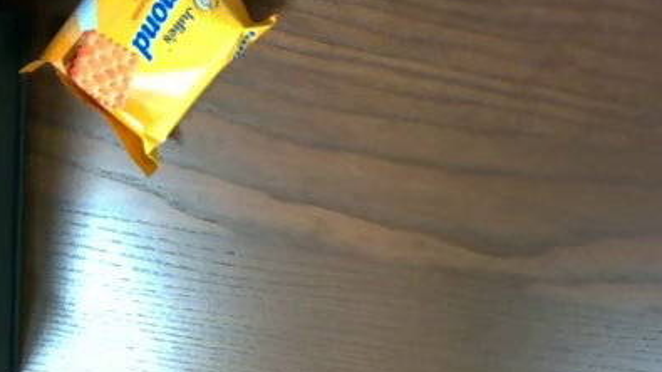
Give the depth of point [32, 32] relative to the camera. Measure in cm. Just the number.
20.2

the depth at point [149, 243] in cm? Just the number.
23.4

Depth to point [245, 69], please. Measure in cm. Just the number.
21.5

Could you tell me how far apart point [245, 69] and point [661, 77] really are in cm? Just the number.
16.6

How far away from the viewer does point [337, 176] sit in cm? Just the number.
23.2

